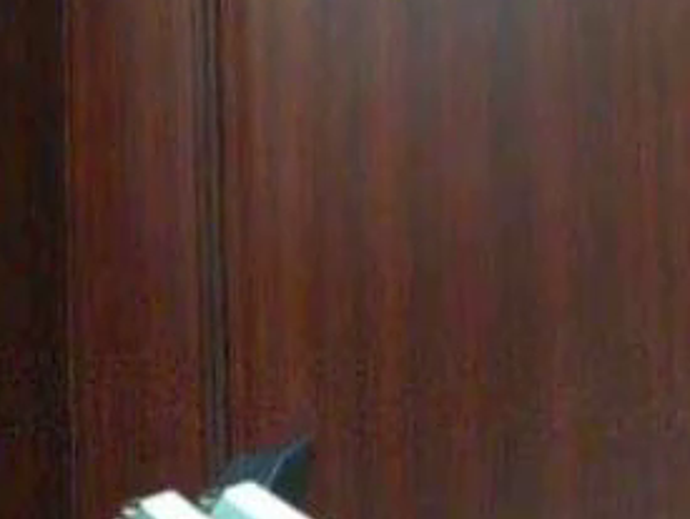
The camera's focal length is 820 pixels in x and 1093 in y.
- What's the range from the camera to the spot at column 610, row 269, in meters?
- About 0.510 m
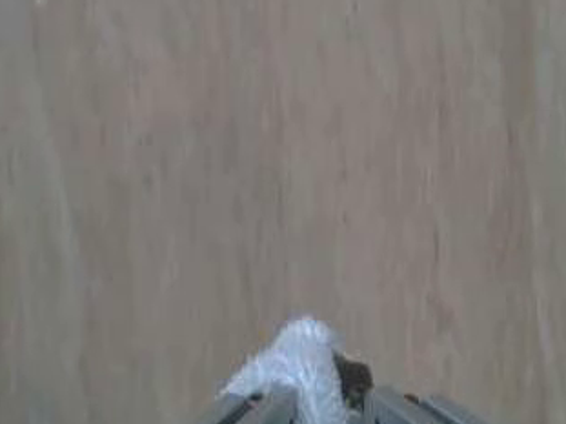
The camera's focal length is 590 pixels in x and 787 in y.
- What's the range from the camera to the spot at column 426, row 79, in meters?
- About 0.327 m
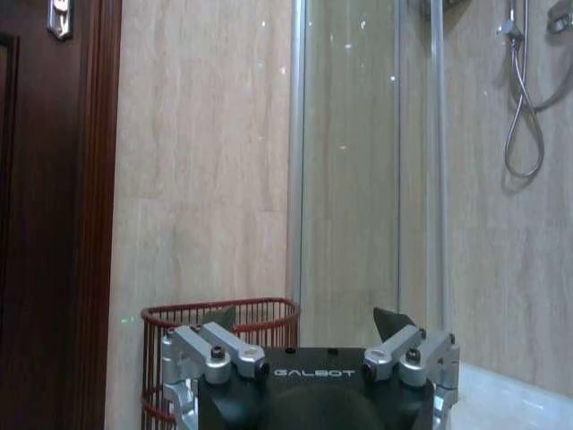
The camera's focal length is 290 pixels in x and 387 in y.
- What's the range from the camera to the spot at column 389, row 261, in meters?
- About 0.700 m
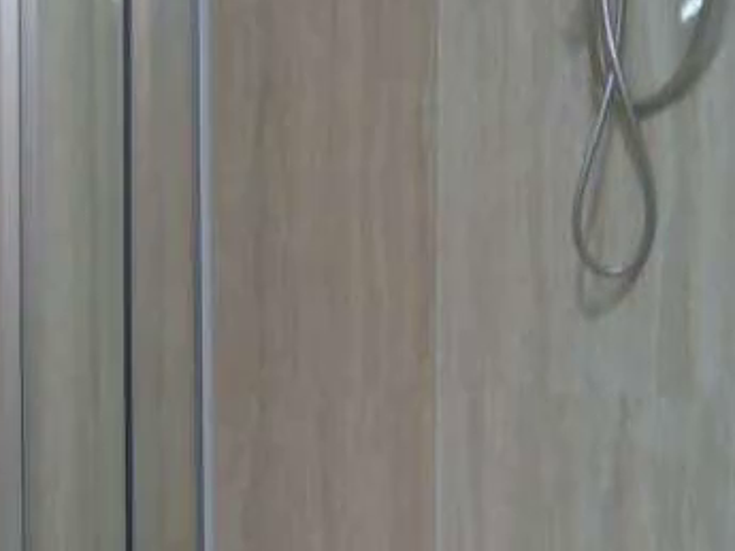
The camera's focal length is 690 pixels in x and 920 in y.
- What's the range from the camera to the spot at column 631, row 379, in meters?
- About 1.135 m
